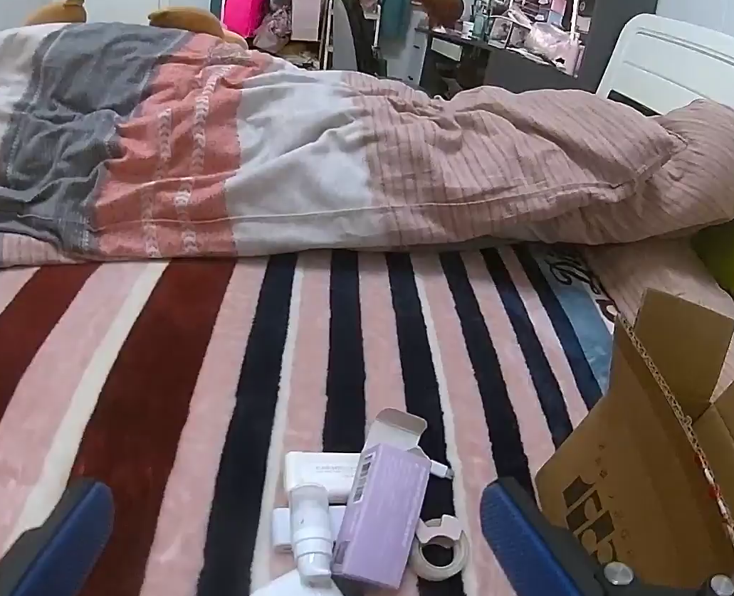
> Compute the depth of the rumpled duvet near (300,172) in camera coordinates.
Approximately 45.8 centimetres.
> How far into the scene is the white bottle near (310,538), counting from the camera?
Its depth is about 21.3 centimetres.
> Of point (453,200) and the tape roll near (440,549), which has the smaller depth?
Should be the tape roll near (440,549).
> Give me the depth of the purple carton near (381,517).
That's 23.0 centimetres.
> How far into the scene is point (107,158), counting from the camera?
Around 40.8 centimetres.
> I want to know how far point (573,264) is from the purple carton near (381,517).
roughly 53.9 centimetres
